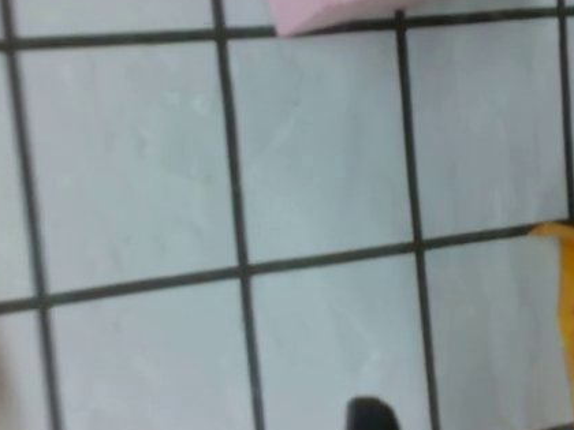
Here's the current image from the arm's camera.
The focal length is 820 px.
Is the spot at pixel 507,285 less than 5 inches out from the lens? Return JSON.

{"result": false}

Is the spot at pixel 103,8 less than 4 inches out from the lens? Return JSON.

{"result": false}

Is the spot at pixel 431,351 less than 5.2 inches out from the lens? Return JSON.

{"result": false}

